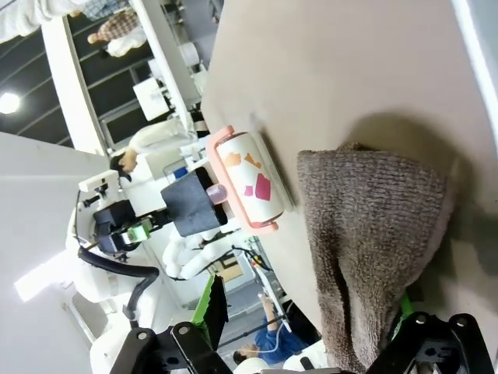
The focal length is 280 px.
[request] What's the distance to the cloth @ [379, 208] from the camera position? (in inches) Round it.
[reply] 4 inches
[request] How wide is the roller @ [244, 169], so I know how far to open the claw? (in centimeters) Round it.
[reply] 6 centimeters
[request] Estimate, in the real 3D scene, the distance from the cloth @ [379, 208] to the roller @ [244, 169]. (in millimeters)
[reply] 217 millimeters
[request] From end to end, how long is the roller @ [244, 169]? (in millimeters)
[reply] 134 millimeters
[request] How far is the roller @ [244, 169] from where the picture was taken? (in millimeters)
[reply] 313 millimeters
